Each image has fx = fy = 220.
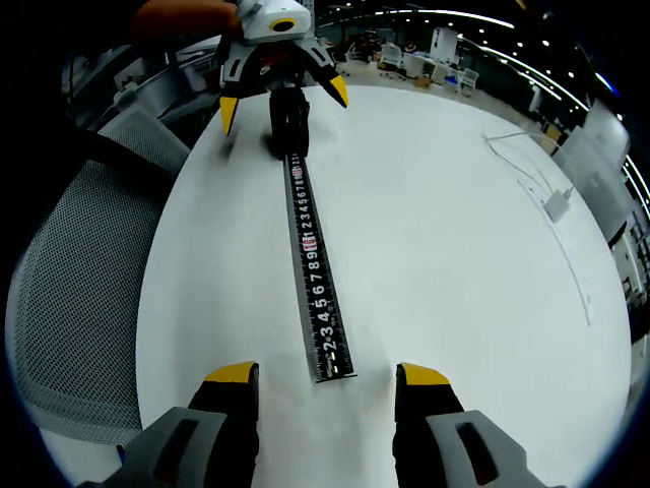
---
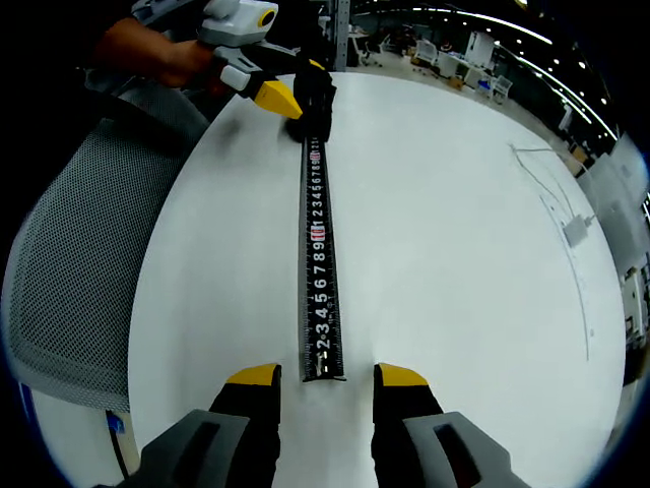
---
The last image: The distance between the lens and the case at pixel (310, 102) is 20 cm.
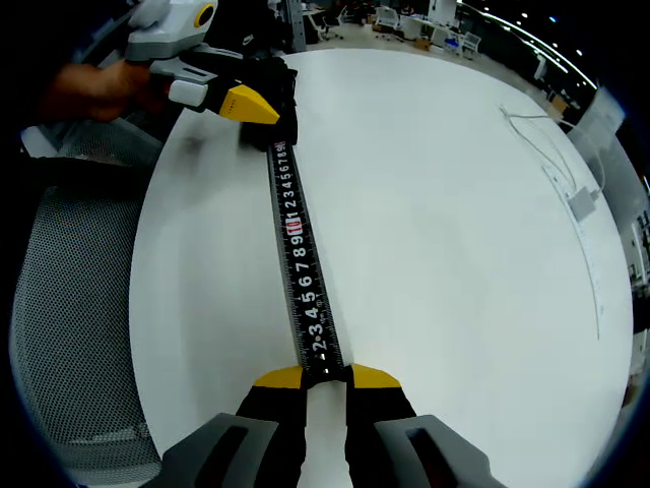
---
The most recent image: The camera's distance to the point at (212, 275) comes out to 15 cm.
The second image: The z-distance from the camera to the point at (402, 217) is 19 cm.
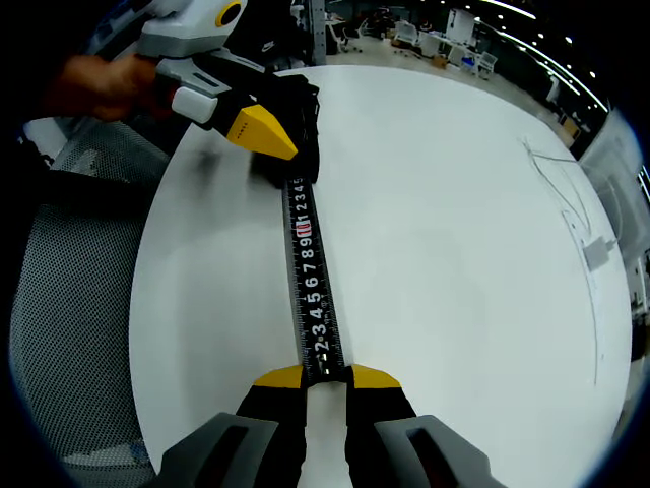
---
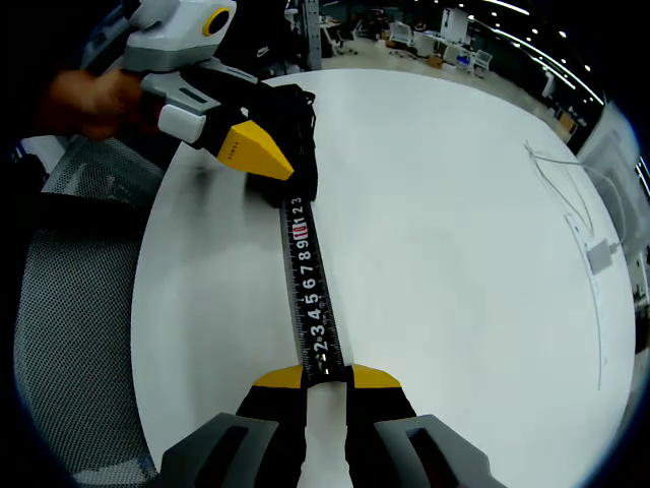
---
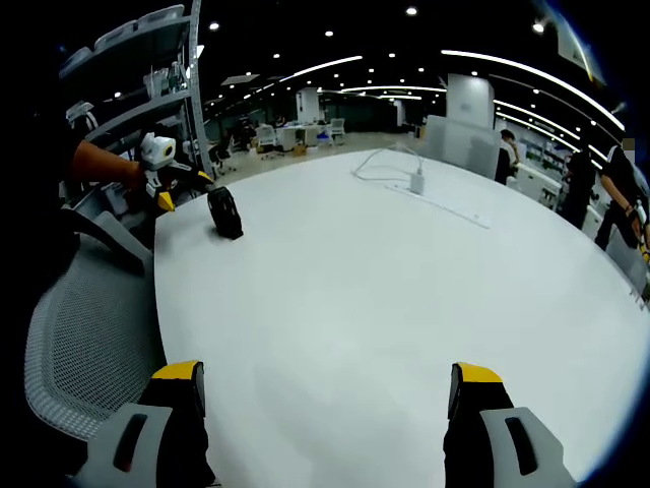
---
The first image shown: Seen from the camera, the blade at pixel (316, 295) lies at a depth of 15 cm.
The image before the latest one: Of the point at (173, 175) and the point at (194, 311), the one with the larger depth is the point at (173, 175).
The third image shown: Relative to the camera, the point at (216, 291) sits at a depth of 15 cm.
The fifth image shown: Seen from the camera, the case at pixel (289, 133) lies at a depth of 14 cm.
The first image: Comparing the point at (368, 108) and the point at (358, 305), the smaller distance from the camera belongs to the point at (358, 305).
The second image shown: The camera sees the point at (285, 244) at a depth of 17 cm.
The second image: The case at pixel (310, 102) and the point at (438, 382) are 30 cm apart.
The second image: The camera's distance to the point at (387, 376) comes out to 9 cm.
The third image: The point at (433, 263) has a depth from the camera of 15 cm.
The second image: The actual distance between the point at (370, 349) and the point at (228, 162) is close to 25 cm.
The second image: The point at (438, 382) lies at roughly 12 cm from the camera.
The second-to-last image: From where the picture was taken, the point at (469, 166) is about 19 cm away.
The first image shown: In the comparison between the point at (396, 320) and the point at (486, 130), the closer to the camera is the point at (396, 320).
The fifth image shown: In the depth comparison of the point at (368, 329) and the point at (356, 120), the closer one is the point at (368, 329).
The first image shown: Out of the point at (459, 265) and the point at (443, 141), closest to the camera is the point at (459, 265).
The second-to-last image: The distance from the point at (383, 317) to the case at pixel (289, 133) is 15 cm.
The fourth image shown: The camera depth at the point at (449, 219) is 17 cm.
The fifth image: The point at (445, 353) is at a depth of 12 cm.
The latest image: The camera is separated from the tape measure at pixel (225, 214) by 36 cm.
